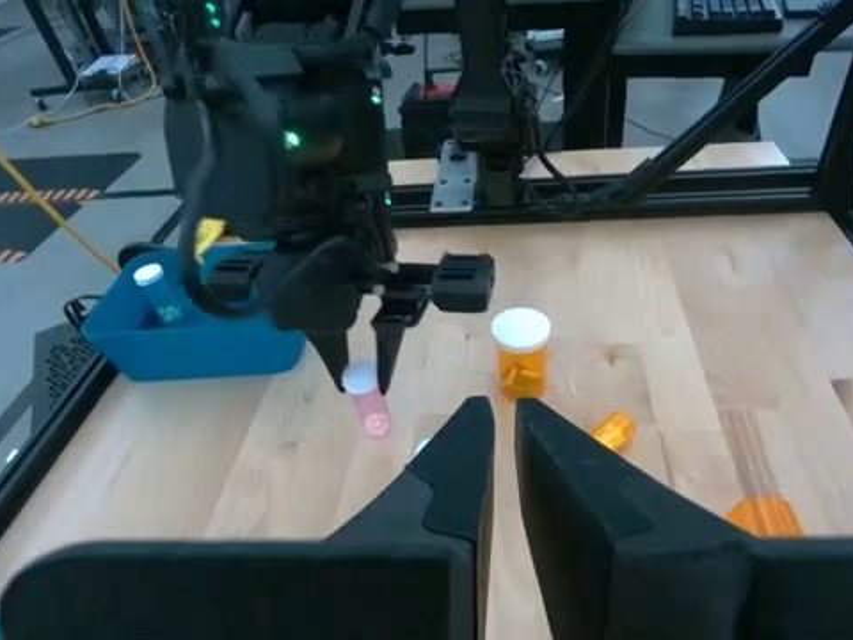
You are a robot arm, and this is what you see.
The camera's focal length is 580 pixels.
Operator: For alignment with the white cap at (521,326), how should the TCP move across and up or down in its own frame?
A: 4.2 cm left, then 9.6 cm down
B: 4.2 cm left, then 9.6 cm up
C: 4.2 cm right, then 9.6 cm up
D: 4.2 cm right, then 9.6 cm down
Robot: D
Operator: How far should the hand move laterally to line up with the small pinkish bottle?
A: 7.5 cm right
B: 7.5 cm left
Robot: B
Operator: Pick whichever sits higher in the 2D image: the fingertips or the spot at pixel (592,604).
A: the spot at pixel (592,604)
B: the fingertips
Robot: B
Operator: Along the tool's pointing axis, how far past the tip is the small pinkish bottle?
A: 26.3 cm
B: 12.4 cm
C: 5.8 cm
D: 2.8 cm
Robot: A
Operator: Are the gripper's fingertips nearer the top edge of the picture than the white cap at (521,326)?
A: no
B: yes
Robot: A
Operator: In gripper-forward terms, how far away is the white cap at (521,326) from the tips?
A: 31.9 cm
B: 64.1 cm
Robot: A
